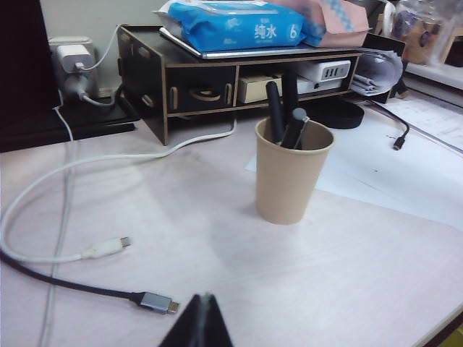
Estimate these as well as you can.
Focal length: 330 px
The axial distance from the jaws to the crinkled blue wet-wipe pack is 15.1 in.
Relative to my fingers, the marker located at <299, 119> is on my right.
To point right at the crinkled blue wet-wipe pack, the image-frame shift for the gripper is up.
